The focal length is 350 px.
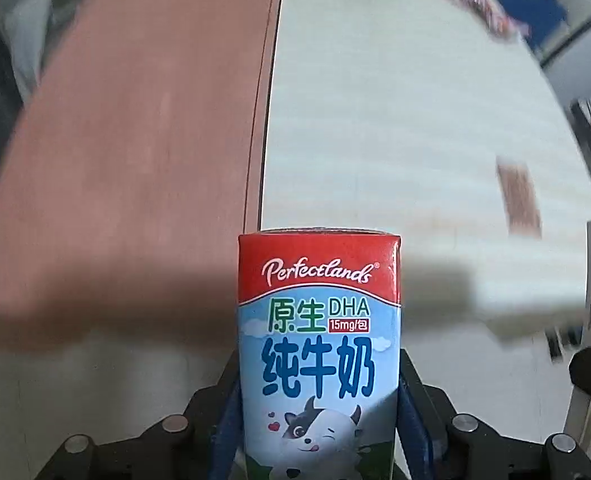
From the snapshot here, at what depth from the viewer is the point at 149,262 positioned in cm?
26.4

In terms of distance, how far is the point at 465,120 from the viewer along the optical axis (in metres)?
0.363

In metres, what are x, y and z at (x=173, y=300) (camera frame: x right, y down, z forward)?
(-0.098, 0.046, 0.263)

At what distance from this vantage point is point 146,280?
0.850 feet

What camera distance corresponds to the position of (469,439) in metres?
0.062

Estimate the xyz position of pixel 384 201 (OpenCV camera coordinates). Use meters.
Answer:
(0.080, -0.036, 0.306)

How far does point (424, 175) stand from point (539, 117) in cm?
28.1

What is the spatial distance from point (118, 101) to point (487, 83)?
1.547ft

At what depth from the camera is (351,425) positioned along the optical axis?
87 mm

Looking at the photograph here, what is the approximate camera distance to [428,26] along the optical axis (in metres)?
0.431

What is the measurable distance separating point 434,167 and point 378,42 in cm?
19.9

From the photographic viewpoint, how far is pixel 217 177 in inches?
11.65

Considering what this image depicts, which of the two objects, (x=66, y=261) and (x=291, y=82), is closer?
(x=66, y=261)

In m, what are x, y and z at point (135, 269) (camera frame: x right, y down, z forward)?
(-0.130, 0.022, 0.260)

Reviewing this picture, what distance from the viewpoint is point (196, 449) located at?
6.7 centimetres

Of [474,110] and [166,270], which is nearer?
[166,270]

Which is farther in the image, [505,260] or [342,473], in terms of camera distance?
[505,260]

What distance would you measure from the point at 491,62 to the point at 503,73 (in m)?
0.027

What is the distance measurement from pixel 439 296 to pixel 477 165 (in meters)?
0.161

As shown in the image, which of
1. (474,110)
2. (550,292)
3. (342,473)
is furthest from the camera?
(474,110)

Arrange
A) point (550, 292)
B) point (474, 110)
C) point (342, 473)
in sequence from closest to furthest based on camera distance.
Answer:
1. point (342, 473)
2. point (550, 292)
3. point (474, 110)

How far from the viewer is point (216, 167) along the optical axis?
0.299m

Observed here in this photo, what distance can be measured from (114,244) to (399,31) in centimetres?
44.3
